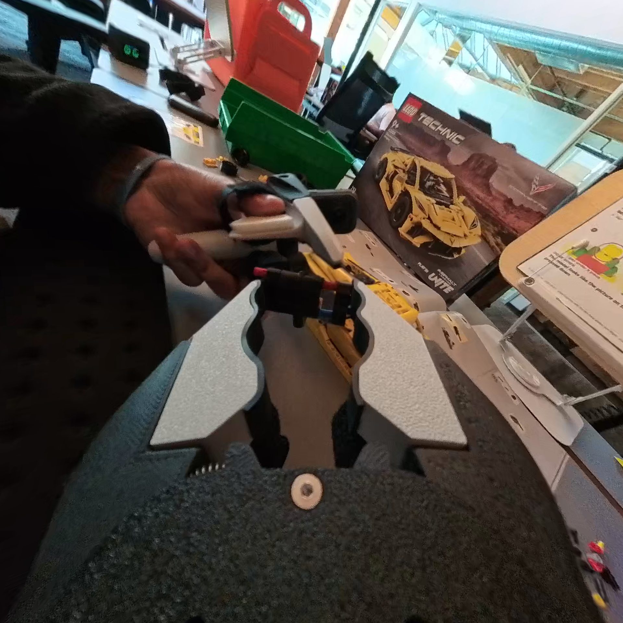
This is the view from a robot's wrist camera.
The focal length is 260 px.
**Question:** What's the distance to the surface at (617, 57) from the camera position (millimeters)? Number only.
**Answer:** 2788

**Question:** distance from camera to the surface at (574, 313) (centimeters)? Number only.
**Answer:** 36.7

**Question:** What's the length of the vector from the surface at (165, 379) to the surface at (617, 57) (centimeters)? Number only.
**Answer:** 506.9

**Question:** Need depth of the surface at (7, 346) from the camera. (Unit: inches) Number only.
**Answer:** 5.7

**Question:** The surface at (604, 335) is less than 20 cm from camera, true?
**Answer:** Nope.

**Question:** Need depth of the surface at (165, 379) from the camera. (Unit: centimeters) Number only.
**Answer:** 7.8

